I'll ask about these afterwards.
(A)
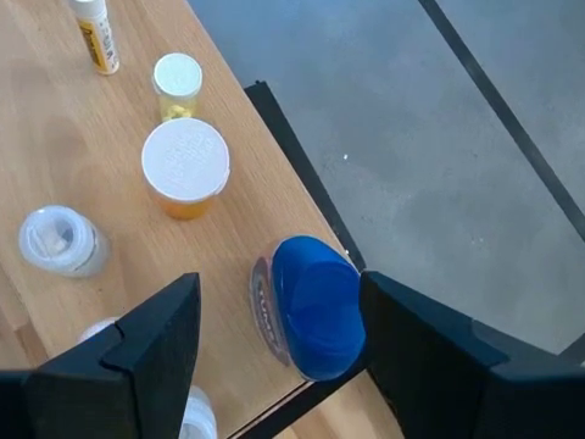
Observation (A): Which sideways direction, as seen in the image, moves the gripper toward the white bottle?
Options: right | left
left
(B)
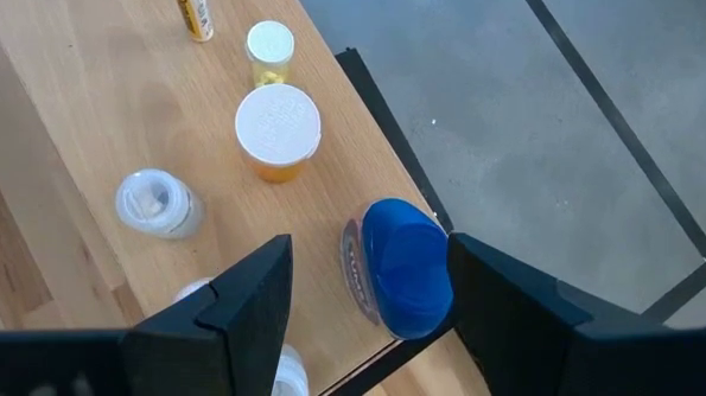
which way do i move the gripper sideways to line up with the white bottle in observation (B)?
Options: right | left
left
